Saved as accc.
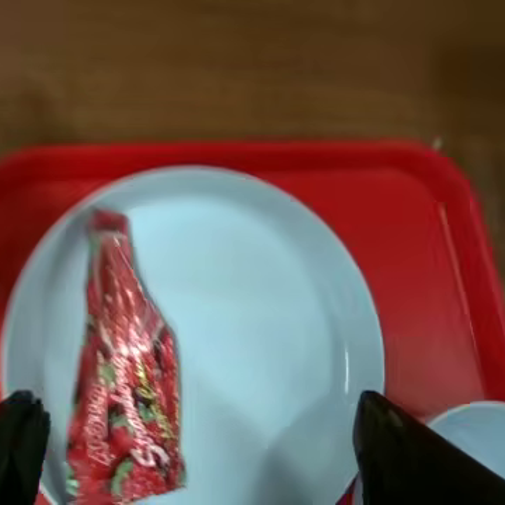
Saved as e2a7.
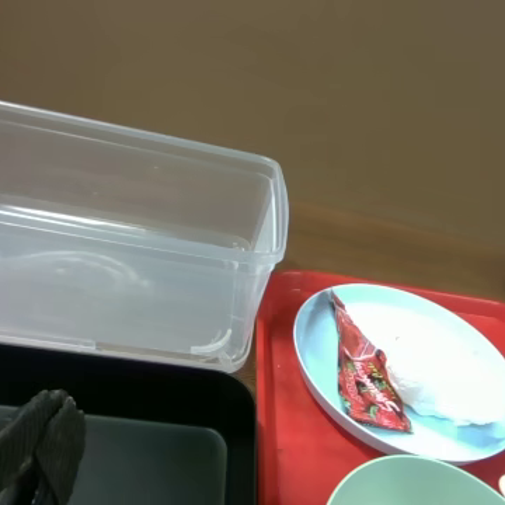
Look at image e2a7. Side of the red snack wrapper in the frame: right.
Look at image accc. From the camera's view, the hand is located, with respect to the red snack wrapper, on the right.
